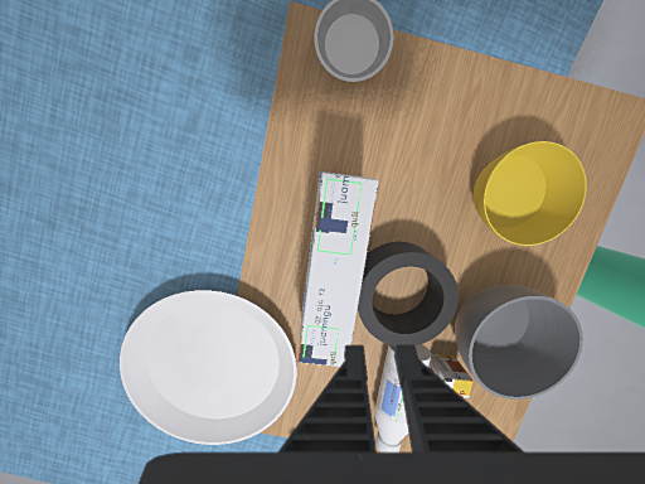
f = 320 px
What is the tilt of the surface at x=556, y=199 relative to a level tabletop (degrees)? 73
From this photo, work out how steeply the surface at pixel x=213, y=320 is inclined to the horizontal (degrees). 0
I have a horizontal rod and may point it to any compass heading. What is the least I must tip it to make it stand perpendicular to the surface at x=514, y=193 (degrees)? 90
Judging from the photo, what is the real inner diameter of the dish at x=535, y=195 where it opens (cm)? 10.0
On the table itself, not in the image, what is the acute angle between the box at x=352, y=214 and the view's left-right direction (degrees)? 82
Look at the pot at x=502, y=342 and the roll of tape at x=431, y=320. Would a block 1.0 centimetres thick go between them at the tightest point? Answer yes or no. Yes.
